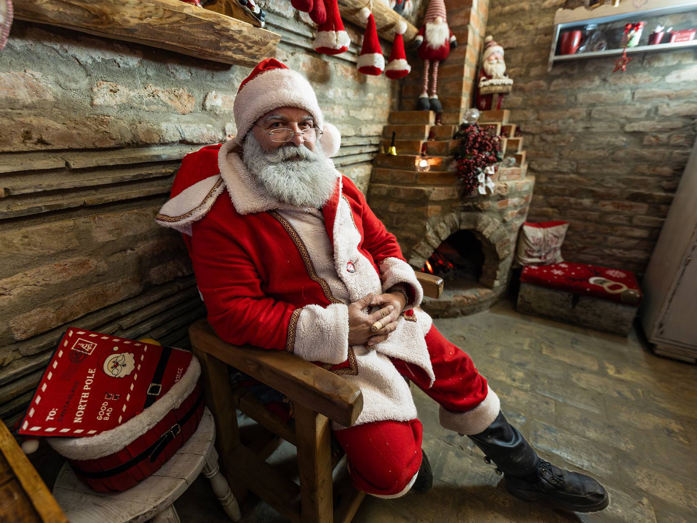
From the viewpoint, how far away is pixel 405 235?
2.81 metres

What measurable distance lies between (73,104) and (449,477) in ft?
7.06

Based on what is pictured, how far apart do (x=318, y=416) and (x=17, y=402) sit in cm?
99

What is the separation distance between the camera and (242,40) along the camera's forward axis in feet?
4.08

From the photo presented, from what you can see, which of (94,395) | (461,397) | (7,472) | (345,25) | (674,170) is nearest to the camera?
(7,472)

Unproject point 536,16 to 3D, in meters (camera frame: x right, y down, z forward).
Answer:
(1.72, -2.24, 2.91)

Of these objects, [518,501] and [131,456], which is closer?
[131,456]

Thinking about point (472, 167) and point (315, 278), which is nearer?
point (315, 278)

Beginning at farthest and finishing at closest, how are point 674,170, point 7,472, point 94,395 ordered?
1. point 674,170
2. point 94,395
3. point 7,472

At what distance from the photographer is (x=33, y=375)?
39.6 inches

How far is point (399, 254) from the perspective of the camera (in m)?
1.52

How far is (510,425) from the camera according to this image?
53.5 inches

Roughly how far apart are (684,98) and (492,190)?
1.67 metres

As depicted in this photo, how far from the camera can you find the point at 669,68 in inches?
102

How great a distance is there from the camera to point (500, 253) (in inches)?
114

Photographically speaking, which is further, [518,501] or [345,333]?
[518,501]

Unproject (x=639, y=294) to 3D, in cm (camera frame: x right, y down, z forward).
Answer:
(228, 26, 252)

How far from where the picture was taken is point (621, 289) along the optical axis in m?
2.56

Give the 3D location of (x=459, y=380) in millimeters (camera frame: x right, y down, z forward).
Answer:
(458, 490, 1306)

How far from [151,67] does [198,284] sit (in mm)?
856

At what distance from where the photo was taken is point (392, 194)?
2.76 meters

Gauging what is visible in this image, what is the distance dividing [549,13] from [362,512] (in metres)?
4.05

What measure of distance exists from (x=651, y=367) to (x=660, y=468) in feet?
3.17
